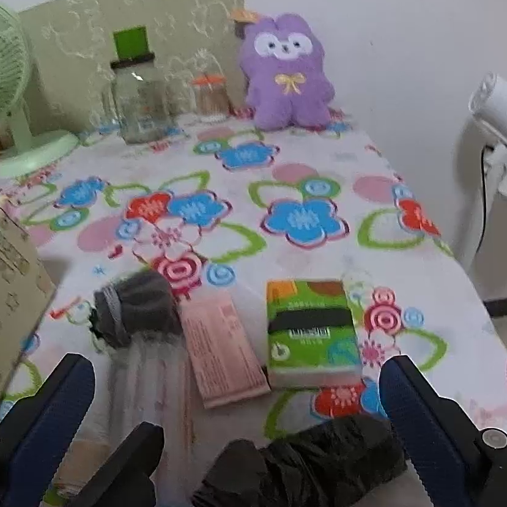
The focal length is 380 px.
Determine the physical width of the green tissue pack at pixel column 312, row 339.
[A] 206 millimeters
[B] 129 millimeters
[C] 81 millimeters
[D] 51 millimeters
[D] 51 millimeters
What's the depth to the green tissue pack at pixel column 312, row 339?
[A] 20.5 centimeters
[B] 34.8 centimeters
[A] 20.5 centimeters
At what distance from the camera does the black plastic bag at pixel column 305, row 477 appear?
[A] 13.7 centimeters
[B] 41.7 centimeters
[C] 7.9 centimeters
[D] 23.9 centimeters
[A] 13.7 centimeters
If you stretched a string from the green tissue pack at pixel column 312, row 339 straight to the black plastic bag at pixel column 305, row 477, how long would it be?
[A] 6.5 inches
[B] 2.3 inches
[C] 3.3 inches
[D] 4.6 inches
[C] 3.3 inches
